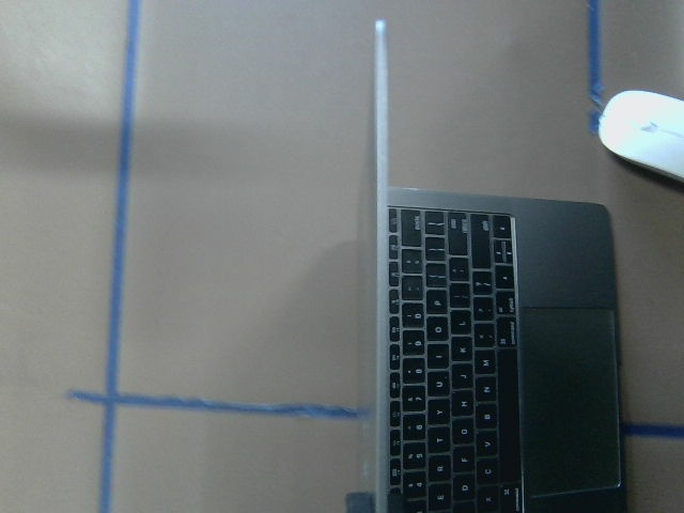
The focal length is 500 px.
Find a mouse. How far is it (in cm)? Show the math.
Pixel: (642, 122)
Endpoints: (636, 163), (662, 94)
Size in the image = sqrt((662 - 636)^2 + (163 - 94)^2) = 74 px
Physical size ≈ 6.0 cm
Depth = focal length * physical size / size in the image = 500 * 6.0 / 74 = 40.5 cm
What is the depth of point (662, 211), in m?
0.41
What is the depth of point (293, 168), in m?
0.42
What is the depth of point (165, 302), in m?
0.42
